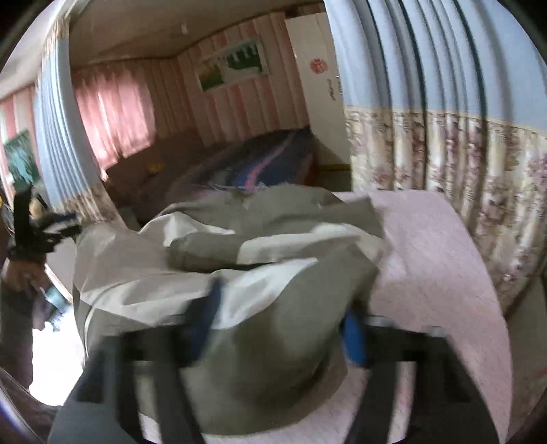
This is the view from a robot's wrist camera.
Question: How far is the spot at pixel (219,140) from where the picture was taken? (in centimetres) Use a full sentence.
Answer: From the viewpoint of this photo, the spot at pixel (219,140) is 354.0 cm away.

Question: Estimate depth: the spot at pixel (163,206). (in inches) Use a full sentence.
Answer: The spot at pixel (163,206) lies at roughly 77.6 in from the camera.

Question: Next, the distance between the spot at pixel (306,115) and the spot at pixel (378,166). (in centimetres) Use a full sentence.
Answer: The vector from the spot at pixel (306,115) to the spot at pixel (378,166) has a length of 280.7 cm.

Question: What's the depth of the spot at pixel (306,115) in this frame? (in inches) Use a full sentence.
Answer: The spot at pixel (306,115) lies at roughly 113.6 in from the camera.

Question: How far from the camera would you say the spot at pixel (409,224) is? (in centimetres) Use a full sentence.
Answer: The distance between the lens and the spot at pixel (409,224) is 39.7 cm.

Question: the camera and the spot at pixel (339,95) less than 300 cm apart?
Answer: yep

